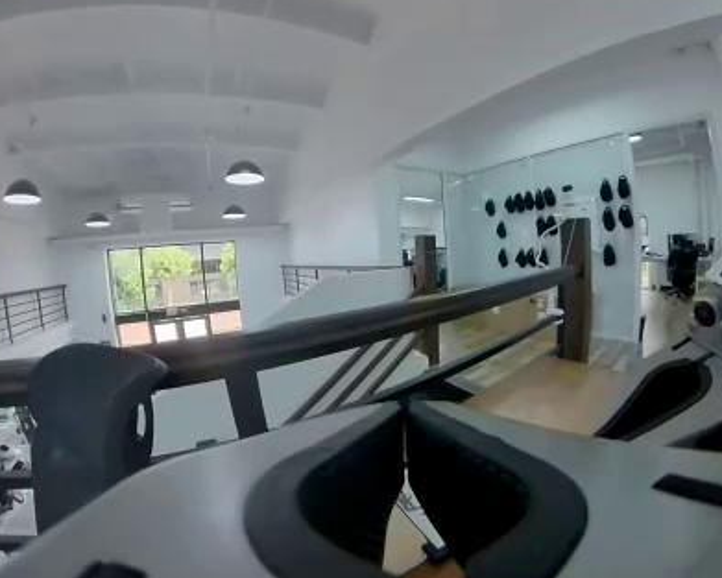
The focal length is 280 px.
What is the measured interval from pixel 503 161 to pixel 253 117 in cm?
404.6

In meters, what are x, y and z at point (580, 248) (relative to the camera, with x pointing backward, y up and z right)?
(-1.241, 0.210, 1.203)

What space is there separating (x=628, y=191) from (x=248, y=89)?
504.8 cm

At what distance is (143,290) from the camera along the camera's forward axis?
5.755 m

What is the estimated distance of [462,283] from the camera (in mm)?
4277

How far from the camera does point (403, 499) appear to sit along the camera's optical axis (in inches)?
16.07

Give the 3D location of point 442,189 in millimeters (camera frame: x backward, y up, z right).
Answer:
(-4067, 1573, 1260)

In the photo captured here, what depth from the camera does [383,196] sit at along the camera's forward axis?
3409mm

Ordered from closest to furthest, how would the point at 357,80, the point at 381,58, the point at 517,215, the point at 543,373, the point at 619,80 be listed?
1. the point at 543,373
2. the point at 619,80
3. the point at 381,58
4. the point at 357,80
5. the point at 517,215

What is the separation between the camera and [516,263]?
3.546 meters

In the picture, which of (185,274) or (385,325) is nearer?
(385,325)

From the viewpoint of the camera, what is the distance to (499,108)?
1.664 meters

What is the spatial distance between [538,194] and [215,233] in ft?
20.222

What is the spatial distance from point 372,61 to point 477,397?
11.468 ft

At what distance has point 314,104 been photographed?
3.802 m

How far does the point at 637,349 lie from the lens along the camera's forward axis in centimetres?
208.1

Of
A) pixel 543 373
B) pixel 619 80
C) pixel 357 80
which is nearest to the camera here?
pixel 543 373

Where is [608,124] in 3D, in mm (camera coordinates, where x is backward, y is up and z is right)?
(-1944, 1715, 2561)

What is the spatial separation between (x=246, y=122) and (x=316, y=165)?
1513mm

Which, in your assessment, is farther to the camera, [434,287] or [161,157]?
[161,157]

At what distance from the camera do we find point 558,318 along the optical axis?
113.5 centimetres

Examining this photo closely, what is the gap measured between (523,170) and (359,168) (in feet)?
7.361

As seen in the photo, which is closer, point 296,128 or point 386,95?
point 386,95
